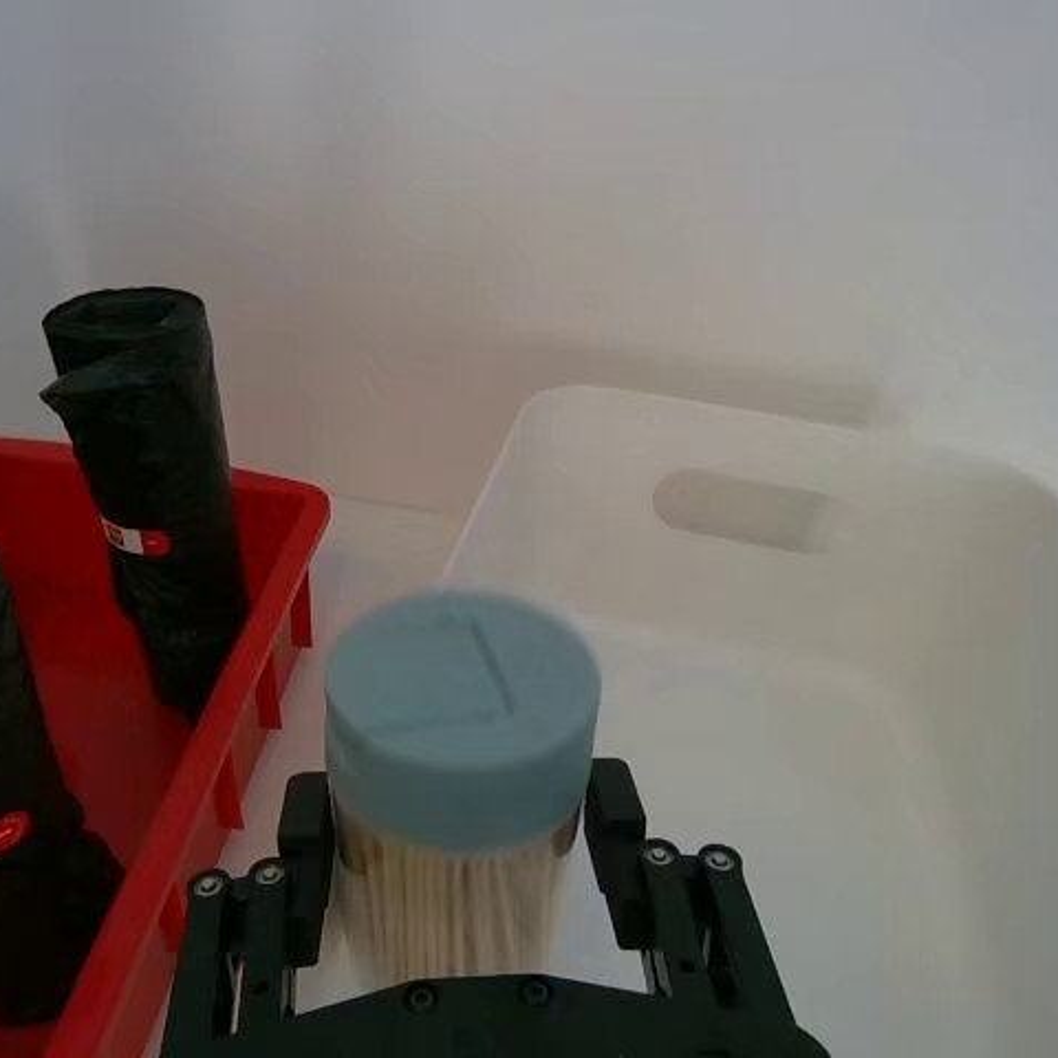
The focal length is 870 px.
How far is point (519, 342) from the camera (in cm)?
40.7
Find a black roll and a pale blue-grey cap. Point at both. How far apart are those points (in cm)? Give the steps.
Black roll: pixel (131, 395), depth ≈ 25.4 cm
Pale blue-grey cap: pixel (459, 693), depth ≈ 13.3 cm
Offset in the image plane ≈ 11.4 cm
Depth offset = 25.4 - 13.3 = 12.1 cm
Straight-line distance = √(offset in the image plane² + depth offset²) = √(11.4² + 12.1²) = 16.6 cm
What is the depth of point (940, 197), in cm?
33.6
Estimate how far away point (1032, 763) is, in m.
0.28
